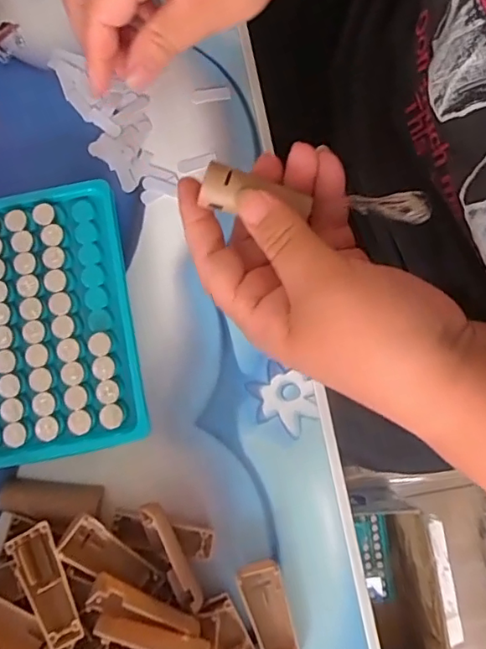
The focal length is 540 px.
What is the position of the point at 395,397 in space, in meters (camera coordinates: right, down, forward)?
(0.058, 0.027, 0.217)

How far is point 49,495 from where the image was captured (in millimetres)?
272

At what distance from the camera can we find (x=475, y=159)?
0.221 meters

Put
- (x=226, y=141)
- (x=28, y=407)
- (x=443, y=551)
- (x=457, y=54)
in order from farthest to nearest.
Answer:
(x=443, y=551) > (x=226, y=141) > (x=28, y=407) > (x=457, y=54)

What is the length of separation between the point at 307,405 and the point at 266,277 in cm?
8.1

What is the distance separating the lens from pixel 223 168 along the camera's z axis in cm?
23.5

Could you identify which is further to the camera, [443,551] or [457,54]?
[443,551]

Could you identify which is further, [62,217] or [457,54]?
[62,217]

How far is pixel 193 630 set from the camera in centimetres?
25.3

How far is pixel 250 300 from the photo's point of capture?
235mm

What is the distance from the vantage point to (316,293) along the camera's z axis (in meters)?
0.210

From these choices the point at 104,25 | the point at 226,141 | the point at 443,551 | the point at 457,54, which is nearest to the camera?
the point at 457,54

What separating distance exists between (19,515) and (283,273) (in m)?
0.176

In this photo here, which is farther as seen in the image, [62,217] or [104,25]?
[62,217]

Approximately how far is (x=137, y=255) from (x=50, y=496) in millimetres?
129

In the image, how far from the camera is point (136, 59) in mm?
251

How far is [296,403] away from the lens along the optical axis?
287 millimetres

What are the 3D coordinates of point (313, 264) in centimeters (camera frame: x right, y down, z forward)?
(2.8, -2.4, 21.3)

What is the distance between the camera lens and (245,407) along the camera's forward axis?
286 millimetres

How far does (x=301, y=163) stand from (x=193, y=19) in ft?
0.290

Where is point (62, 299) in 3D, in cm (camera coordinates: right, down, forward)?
(-9.0, -1.3, 26.3)

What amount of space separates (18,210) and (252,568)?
210mm

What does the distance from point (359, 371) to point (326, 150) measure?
101mm
